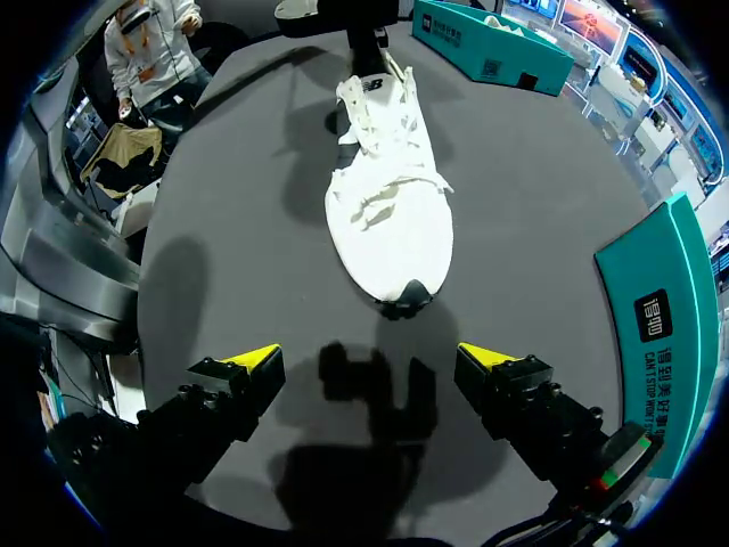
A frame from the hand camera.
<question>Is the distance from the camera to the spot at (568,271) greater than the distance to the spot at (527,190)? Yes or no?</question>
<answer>no</answer>
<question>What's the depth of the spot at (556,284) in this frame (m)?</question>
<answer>The camera is 0.208 m from the spot at (556,284).</answer>
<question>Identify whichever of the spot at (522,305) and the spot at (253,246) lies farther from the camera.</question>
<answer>The spot at (253,246) lies farther out.</answer>
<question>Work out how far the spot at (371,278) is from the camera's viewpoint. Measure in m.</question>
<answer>I'd say 0.178 m.</answer>
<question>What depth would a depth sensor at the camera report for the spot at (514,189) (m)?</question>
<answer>Depth: 0.254 m.</answer>
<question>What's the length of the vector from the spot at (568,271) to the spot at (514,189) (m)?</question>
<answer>Estimated: 0.122 m.</answer>
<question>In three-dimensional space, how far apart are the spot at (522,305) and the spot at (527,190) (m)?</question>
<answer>0.154 m or so.</answer>
